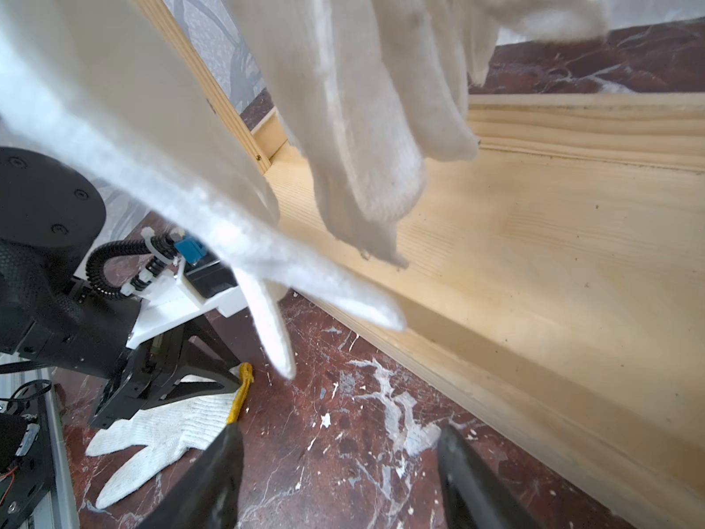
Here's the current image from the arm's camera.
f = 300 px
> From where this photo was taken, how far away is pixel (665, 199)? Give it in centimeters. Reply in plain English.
From the lens, pixel (665, 199) is about 22.8 cm away.
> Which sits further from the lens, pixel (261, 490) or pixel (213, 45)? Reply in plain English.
Of pixel (213, 45) and pixel (261, 490), the camera is farther from pixel (213, 45).
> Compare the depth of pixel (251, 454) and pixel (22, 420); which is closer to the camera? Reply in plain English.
Between pixel (251, 454) and pixel (22, 420), the lens is nearest to pixel (251, 454).
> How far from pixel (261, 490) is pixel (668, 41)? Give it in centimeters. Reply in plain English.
The vector from pixel (668, 41) to pixel (261, 490) has a length of 53.5 cm.
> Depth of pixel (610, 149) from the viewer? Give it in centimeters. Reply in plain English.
Pixel (610, 149) appears at a camera distance of 25.1 cm.
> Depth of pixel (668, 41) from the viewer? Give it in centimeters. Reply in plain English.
The camera's distance to pixel (668, 41) comes out to 31.0 cm.
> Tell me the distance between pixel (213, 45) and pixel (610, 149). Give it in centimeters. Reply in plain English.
The distance of pixel (213, 45) from pixel (610, 149) is about 76.2 cm.
